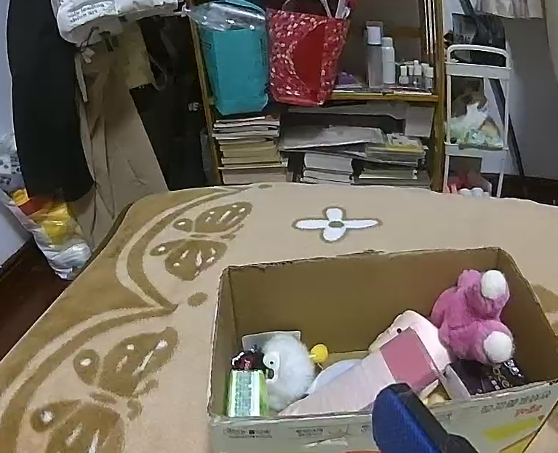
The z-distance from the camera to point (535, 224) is 60cm.
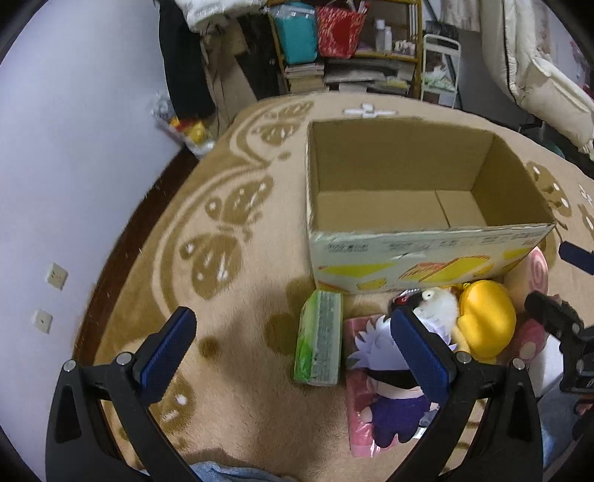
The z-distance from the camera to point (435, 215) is 26cm.
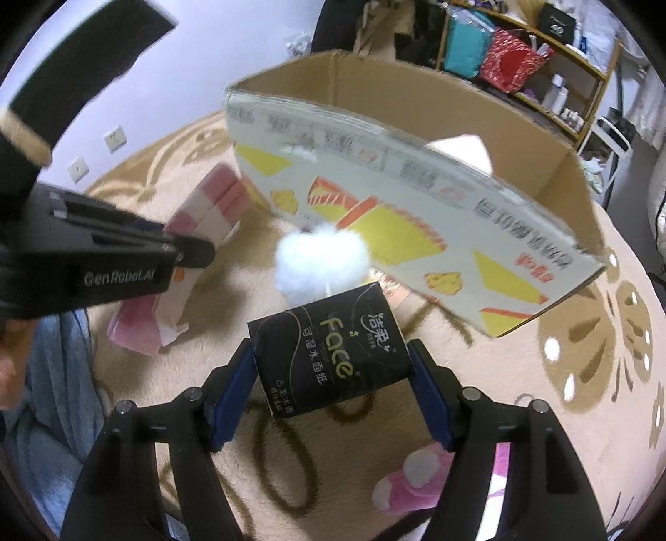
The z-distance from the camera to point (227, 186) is 16cm.
